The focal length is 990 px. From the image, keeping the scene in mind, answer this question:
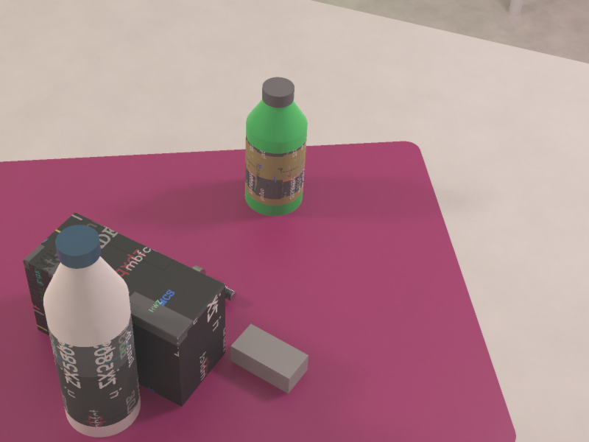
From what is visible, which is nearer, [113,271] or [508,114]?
[113,271]

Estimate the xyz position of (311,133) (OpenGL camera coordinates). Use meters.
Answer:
(0.019, 0.096, -1.087)

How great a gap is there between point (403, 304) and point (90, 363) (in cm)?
31.5

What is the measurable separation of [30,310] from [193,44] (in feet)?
1.44

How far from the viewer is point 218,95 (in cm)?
112.8

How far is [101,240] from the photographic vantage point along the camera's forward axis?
0.83 metres

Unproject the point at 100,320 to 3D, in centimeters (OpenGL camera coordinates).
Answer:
(-13.9, -7.1, -70.6)

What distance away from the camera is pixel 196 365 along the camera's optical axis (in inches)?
32.17

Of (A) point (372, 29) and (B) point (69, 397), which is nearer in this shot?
(B) point (69, 397)

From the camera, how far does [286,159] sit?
94.1 centimetres

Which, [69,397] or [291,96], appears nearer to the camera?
[69,397]

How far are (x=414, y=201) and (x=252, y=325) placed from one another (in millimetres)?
248

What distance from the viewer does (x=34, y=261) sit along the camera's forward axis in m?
0.81

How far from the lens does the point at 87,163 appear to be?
103.5 centimetres

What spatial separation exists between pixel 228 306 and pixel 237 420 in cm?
12.4

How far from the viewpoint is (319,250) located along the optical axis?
37.84 inches

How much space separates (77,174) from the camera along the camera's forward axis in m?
1.02

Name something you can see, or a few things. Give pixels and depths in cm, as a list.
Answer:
- block (269, 358): 84.0 cm
- bottle (275, 150): 93.1 cm
